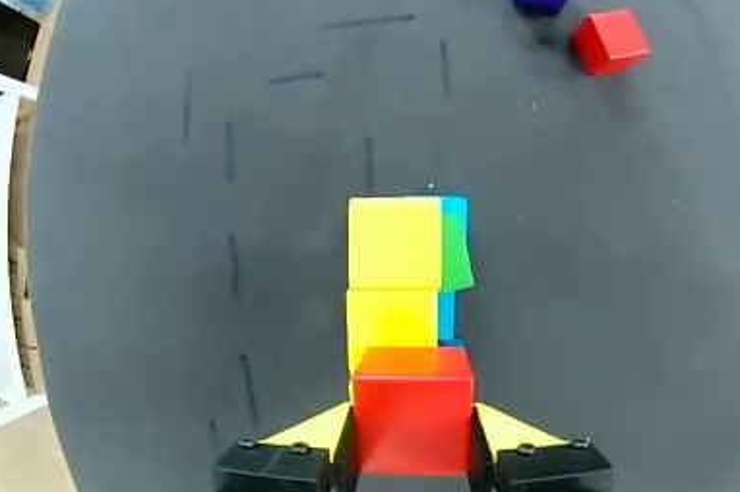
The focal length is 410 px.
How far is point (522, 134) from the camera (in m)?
0.218
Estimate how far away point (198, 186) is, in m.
0.223
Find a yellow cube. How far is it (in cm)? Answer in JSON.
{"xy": [396, 231], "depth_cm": 13.3}
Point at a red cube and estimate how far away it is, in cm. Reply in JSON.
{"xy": [413, 392], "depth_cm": 10.1}
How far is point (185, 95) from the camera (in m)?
0.222
